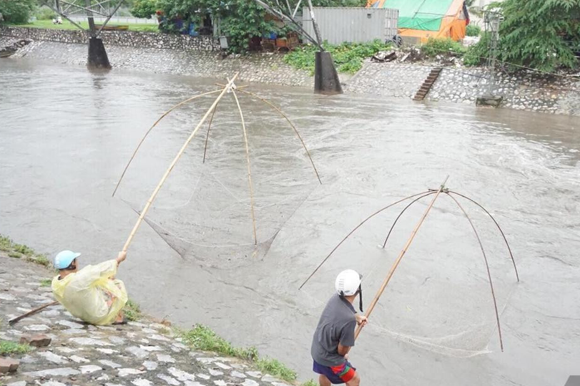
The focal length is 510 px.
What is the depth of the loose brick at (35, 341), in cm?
374.6
